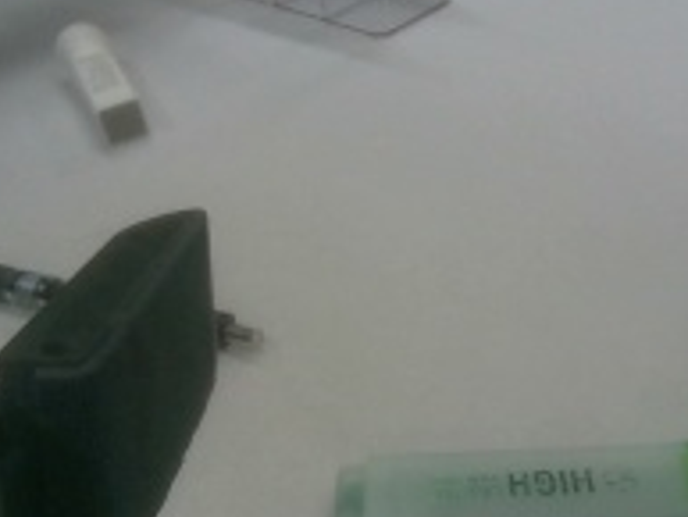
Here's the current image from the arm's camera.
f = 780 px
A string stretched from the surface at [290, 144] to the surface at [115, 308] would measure 255 mm.
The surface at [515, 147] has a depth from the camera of 301 mm.
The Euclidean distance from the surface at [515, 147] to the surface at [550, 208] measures 41 mm.
